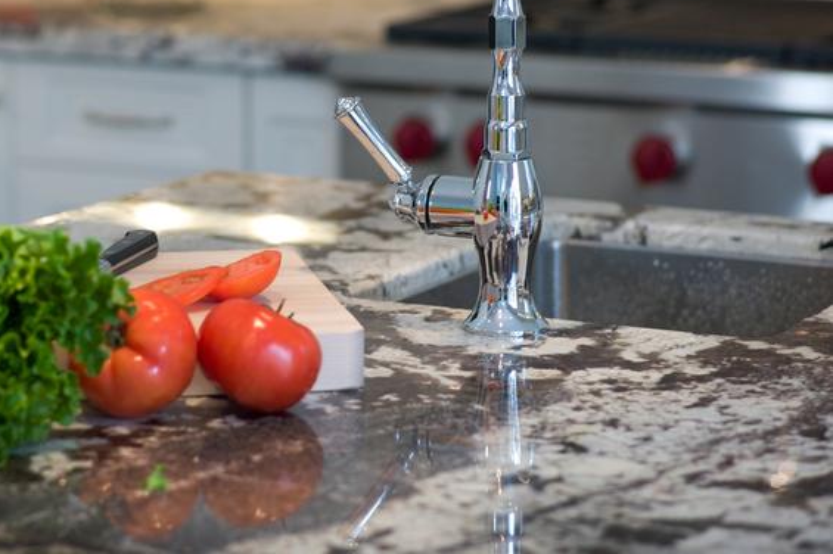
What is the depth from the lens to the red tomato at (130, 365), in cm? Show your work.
Opposite edges: (183, 308), (97, 410)
Real size across the line of sight: about 7.9 cm
Size in pixels = sqrt((183 - 97)^2 + (410 - 308)^2) = 133 px
Focal length: about 2620 px
Distance = focal length * real size / size in pixels = 2620 * 7.9 / 133 = 155.6 cm
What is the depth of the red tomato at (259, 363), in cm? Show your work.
Opposite edges: (197, 356), (322, 356)
Real size across the line of sight: about 7.5 cm
Size in pixels = 322 - 197 = 125 px
Distance = focal length * real size / size in pixels = 2620 * 7.5 / 125 = 157.2 cm
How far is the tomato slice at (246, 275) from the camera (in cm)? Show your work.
Opposite edges: (210, 295), (281, 261)
Real size across the line of sight: about 5.2 cm
Size in pixels = sqrt((281 - 210)^2 + (295 - 261)^2) = 79 px
Distance = focal length * real size / size in pixels = 2620 * 5.2 / 79 = 172.5 cm
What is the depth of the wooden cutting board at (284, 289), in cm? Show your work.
Opposite edges: (125, 274), (363, 381)
Real size across the line of sight: about 16.8 cm
Size in pixels = sqrt((363 - 125)^2 + (381 - 274)^2) = 261 px
Distance = focal length * real size / size in pixels = 2620 * 16.8 / 261 = 168.6 cm
